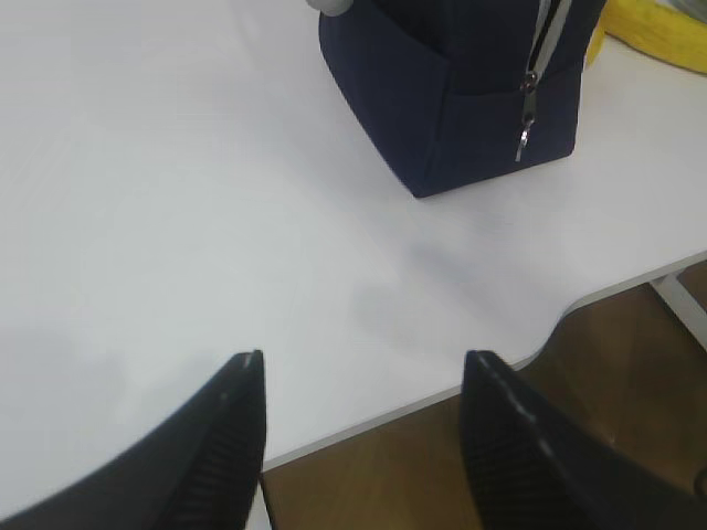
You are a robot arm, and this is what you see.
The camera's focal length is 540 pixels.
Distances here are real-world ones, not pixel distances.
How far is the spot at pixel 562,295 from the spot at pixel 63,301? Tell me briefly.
Approximately 34 cm.

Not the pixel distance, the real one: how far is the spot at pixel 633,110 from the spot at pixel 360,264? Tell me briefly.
Around 29 cm, point to point.

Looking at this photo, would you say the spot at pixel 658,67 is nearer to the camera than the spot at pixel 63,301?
No.

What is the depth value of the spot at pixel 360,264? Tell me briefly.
The depth is 39 cm.

